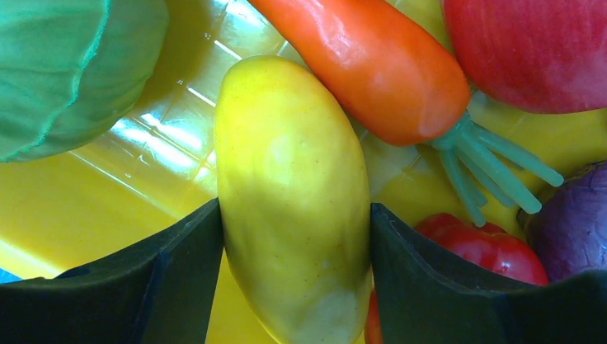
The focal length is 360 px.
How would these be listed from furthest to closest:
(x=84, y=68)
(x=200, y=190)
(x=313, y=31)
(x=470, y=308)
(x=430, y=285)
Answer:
(x=200, y=190) > (x=313, y=31) > (x=84, y=68) > (x=430, y=285) > (x=470, y=308)

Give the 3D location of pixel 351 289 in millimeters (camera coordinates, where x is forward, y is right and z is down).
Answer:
(127, 17, 41)

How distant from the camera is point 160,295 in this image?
0.224 feet

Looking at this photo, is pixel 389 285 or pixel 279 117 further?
pixel 279 117

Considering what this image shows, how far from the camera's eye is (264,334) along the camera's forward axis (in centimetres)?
14.3

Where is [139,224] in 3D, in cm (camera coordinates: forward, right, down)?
(16.6, -7.5, 2.4)

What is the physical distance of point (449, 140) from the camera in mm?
137

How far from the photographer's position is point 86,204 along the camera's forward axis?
0.154 m

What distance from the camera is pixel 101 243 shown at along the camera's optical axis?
0.470 feet

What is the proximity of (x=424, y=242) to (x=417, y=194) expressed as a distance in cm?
8.1

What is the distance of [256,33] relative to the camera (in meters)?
0.153

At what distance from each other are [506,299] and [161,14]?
121 millimetres

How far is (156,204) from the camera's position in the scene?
17.7 cm

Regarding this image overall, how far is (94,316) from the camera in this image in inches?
1.92

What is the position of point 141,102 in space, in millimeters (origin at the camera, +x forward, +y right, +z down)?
(162, -73, -31)

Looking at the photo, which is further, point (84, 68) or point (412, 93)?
point (412, 93)

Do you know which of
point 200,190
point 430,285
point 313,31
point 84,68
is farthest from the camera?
point 200,190

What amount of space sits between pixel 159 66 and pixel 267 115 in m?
0.072

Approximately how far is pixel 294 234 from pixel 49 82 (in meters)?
0.080

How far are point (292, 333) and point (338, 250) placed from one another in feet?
0.122

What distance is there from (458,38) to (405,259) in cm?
7.8

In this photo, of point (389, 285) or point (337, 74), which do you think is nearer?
point (389, 285)

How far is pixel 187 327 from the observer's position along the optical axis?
8.3 cm
